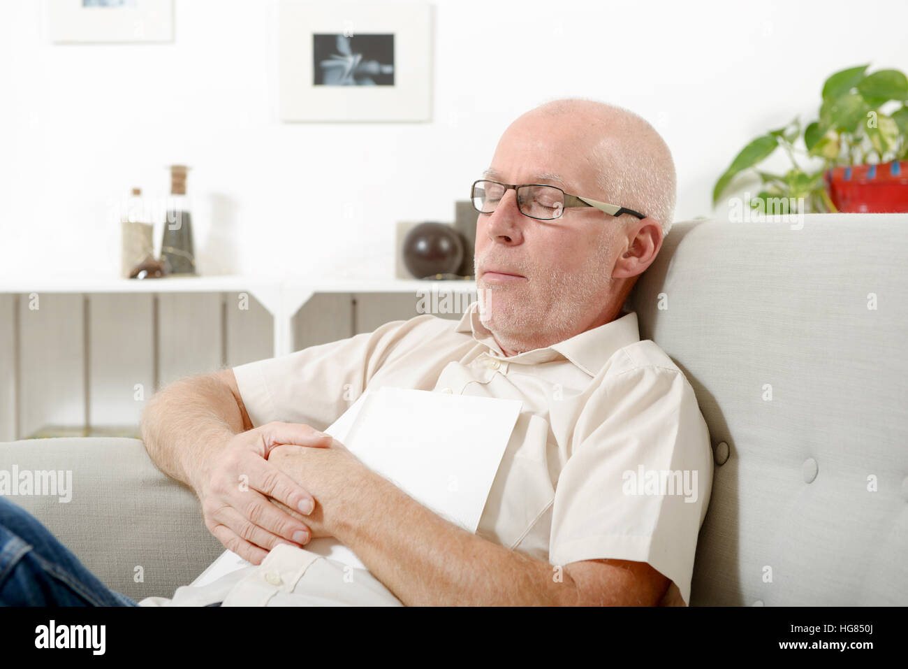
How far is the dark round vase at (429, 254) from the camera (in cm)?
218.4
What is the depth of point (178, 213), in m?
2.344
